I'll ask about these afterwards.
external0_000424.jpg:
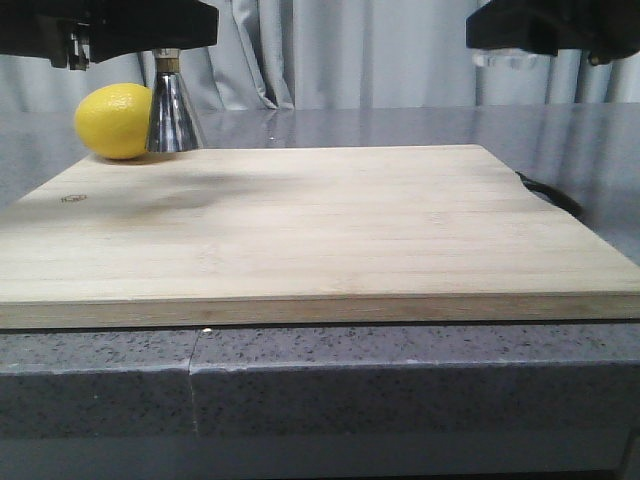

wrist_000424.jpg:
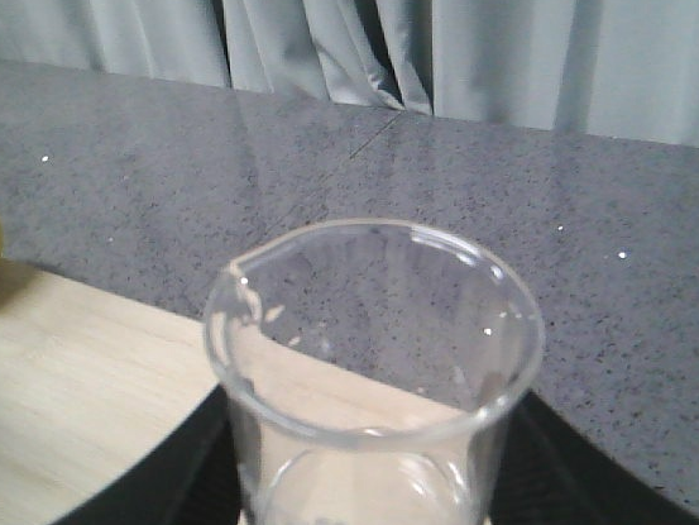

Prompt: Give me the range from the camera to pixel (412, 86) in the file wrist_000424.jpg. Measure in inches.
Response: ~21.6 inches

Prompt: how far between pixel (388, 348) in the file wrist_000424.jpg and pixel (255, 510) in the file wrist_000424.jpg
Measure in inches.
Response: ~1.5 inches

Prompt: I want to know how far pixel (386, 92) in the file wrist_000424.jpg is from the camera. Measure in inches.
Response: ~22.3 inches

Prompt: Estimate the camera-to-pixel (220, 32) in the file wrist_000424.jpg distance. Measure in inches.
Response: ~25.5 inches

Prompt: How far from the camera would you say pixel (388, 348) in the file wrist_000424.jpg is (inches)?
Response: ~4.8 inches

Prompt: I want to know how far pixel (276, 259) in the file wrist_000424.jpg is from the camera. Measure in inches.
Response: ~4.0 inches

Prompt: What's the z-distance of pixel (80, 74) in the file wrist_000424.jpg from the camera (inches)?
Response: ~29.2 inches

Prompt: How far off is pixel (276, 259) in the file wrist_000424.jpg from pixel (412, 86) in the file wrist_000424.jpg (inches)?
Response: ~18.9 inches

